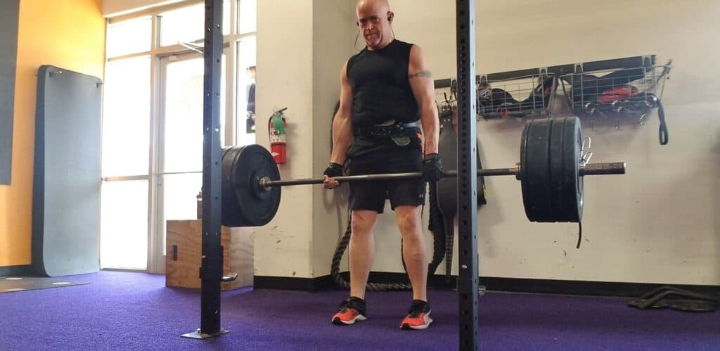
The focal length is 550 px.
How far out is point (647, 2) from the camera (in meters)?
3.10

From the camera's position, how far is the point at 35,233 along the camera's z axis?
4613mm

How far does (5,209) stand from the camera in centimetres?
447

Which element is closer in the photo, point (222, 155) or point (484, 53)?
point (222, 155)

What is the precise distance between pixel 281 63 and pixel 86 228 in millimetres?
2592

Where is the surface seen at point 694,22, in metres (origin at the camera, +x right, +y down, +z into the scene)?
(1.81, -0.83, 2.98)

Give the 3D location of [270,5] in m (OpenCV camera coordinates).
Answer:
(-0.61, -1.15, 3.71)

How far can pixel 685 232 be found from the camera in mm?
2943

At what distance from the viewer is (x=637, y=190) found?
305 centimetres

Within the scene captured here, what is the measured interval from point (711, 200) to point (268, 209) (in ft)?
7.60

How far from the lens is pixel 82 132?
4.90 m

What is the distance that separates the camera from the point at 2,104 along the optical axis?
438 centimetres

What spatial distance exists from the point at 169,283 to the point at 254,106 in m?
1.36

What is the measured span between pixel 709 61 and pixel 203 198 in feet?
8.85

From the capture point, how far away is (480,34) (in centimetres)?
349

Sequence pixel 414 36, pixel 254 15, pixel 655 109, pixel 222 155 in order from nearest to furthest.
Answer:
pixel 222 155
pixel 655 109
pixel 414 36
pixel 254 15

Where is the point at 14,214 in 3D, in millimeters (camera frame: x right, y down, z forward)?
(-2845, 318, 4531)

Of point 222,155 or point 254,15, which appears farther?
point 254,15

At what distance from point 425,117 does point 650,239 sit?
162cm

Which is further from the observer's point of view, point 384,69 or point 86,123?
point 86,123

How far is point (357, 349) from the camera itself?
1.86 metres

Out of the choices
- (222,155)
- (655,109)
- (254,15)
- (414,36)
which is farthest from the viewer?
(254,15)

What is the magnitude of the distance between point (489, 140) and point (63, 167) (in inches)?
143
